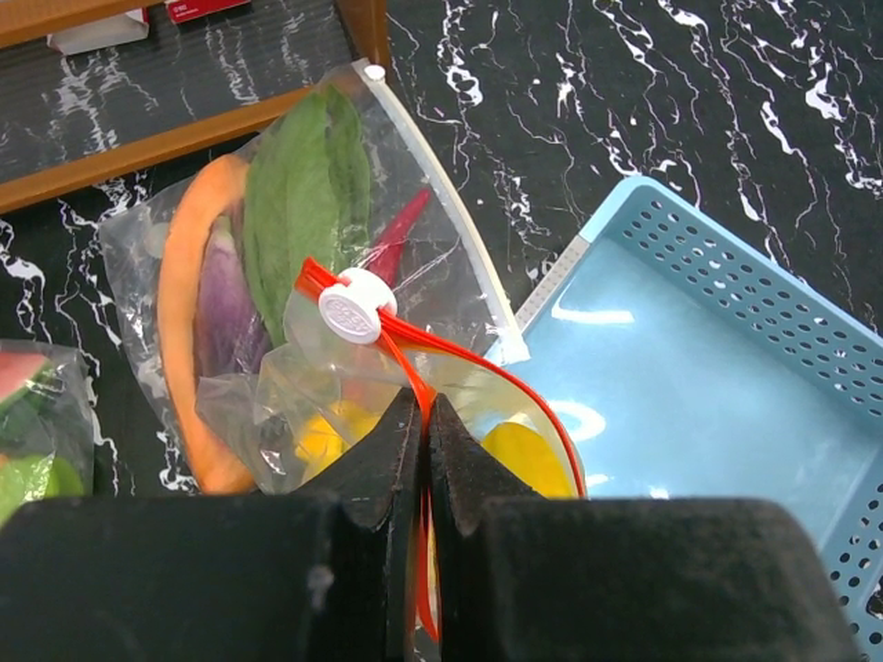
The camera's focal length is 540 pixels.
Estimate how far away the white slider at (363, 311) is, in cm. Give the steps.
True span ≈ 1.3 cm
Opposite edges: (336, 284), (380, 328)
Span in the image = √((380 − 336)² + (328 − 284)²) = 62 px
Depth = focal length × true span ÷ span in the image = 540 × 1.3 ÷ 62 = 11.3 cm
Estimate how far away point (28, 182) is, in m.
0.41
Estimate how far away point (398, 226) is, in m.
0.38
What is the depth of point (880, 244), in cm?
44.5
